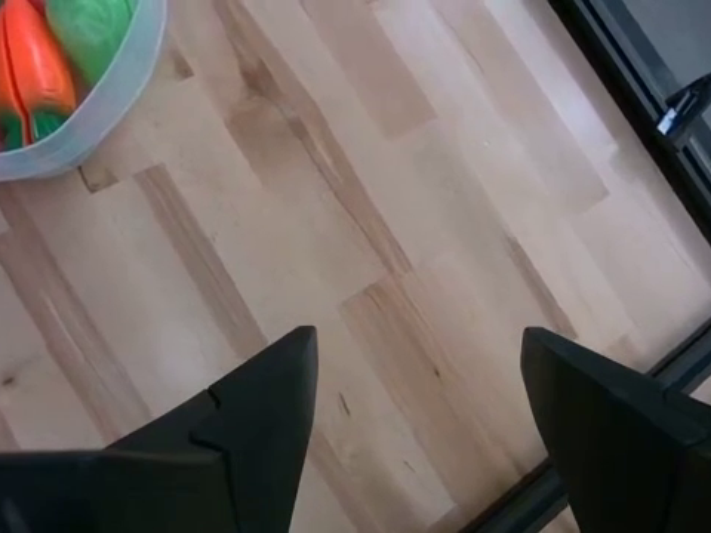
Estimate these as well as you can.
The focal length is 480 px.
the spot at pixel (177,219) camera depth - 11.8 inches
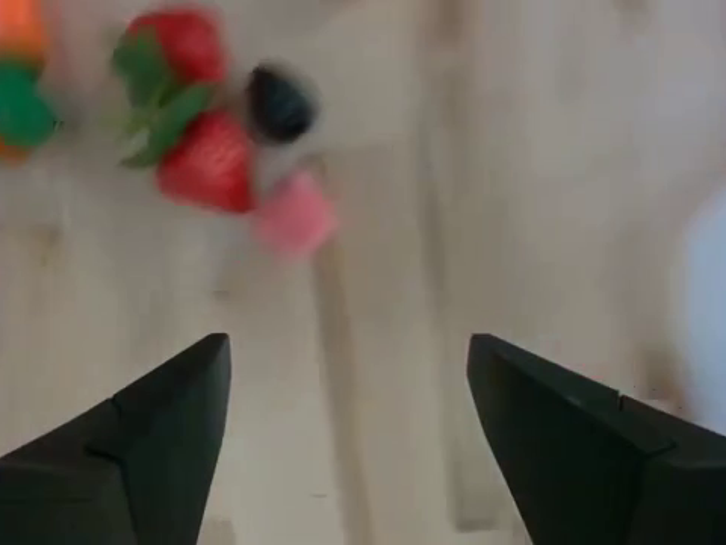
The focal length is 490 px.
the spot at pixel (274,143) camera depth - 6.7 inches
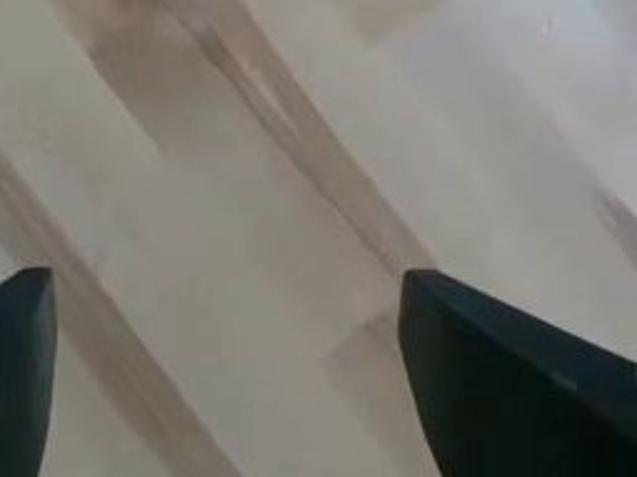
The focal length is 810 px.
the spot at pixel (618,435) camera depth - 2.8 inches
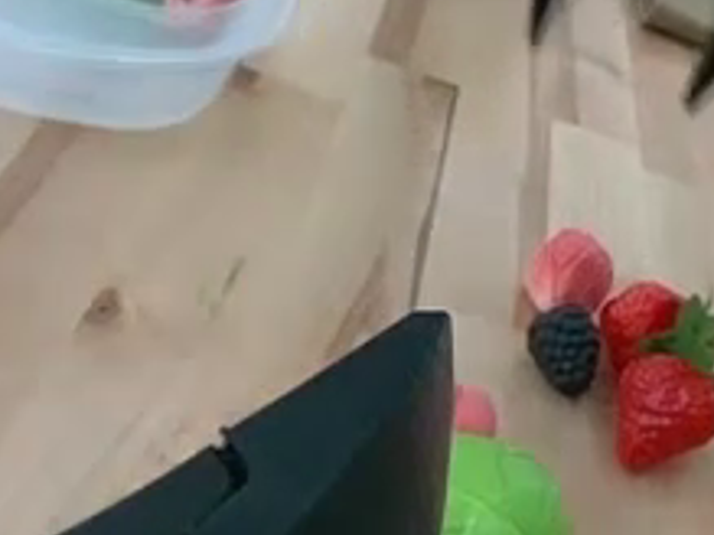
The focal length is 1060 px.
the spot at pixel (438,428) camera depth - 3.9 inches
